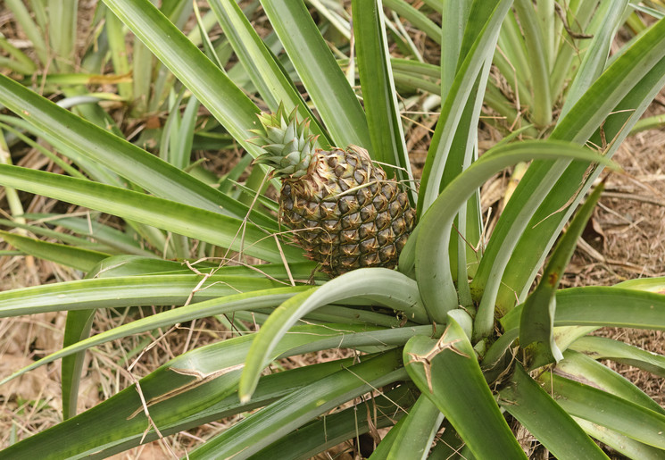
Prompt: What's the range from the camera to the pineapple?
Response: Maybe 0.854 meters.

Prompt: depth of the pineapple crown
Response: I'd say 0.850 meters.

Prompt: What's the depth of the spot at (580, 360) in this frame?
Response: Estimated at 0.969 meters.

Prompt: quick q: the spot at (364, 380) under 0.6 meters from the cam? (yes/no)
Response: No

